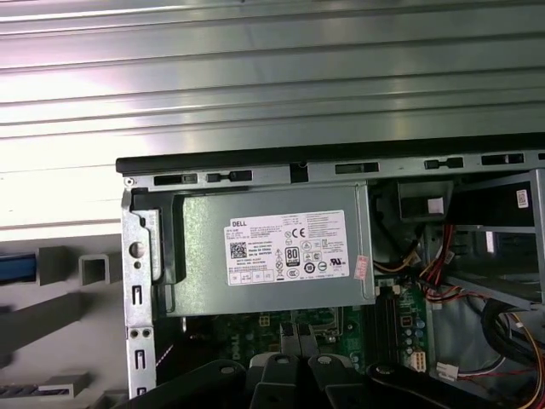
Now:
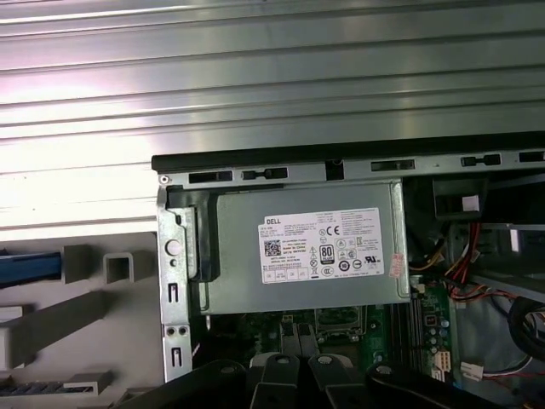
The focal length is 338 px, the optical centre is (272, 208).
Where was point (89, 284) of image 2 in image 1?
[66, 285]
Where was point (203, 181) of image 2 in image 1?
[168, 183]
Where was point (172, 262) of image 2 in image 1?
[136, 264]
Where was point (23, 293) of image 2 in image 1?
out of view
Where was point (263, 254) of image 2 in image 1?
[229, 256]
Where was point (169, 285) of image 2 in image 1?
[133, 287]
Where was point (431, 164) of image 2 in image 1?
[395, 166]
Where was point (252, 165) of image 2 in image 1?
[217, 168]
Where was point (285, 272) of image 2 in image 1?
[251, 274]
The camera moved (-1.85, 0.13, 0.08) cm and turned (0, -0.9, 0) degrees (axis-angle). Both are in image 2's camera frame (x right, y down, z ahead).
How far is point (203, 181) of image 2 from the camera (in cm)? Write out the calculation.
Same point in image 1: (168, 183)
Lens distortion: small
Without the rotation = (168, 183) rotated by (0, 0.9, 0) degrees = (174, 183)
Parallax in x = 174 − 203 = -29 px
Pixels from centre = 174 − 272 = -98 px
Depth = (focal length × move right − pixels from centre × move ahead) ÷ parallax = (338 × (-1.85) − (-98) × 0.08) ÷ (-29) = (-625.3 − (-7.84)) ÷ (-29) = -617.46 ÷ (-29) = 21.3 cm
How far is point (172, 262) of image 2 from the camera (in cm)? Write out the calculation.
Same point in image 1: (136, 264)
Lens distortion: small
Without the rotation = (136, 264) rotated by (0, 0.9, 0) degrees = (142, 264)
Parallax in x = 142 − 172 = -30 px
Pixels from centre = 142 − 272 = -130 px
Depth = (focal length × move right − pixels from centre × move ahead) ÷ parallax = (338 × (-1.85) − (-130) × 0.08) ÷ (-30) = (-625.3 − (-10.4)) ÷ (-30) = -614.9 ÷ (-30) = 20.5 cm
